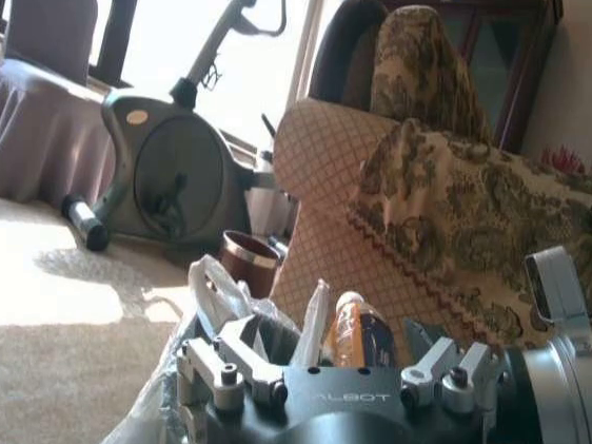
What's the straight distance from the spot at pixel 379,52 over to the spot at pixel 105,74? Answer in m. 2.11
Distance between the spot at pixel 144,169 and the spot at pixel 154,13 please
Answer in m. 1.30
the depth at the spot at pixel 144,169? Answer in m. 1.62
